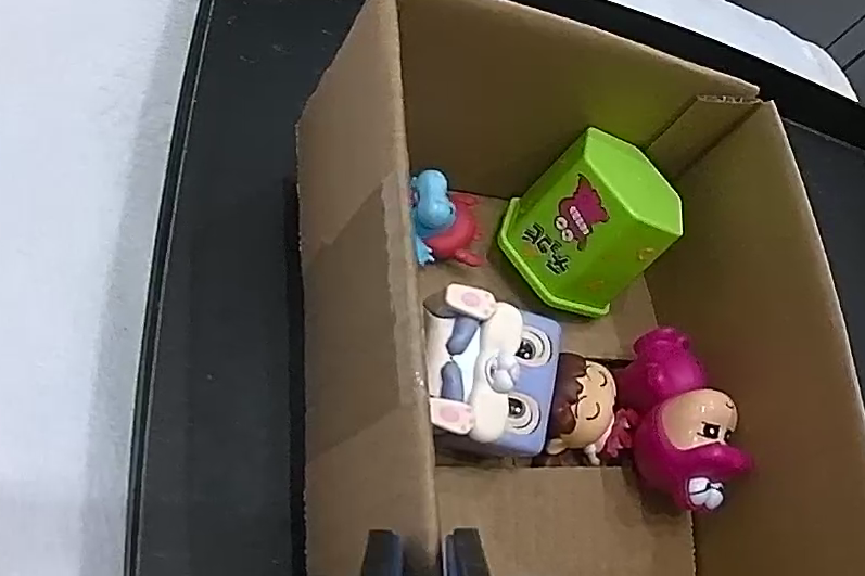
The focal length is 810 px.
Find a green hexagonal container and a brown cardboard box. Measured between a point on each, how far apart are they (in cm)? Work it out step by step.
Green hexagonal container: at (600, 212), depth ≈ 27.1 cm
Brown cardboard box: at (468, 85), depth ≈ 26.2 cm
Difference across the image ≈ 6.2 cm
Depth difference = 27.1 − 26.2 = 0.9 cm
Straight-line distance = √(difference across the image² + depth difference²) = √(6.2² + 0.9²) = 6.3 cm
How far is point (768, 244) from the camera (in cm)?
27.1
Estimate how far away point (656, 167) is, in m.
0.307
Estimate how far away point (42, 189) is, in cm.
25.9
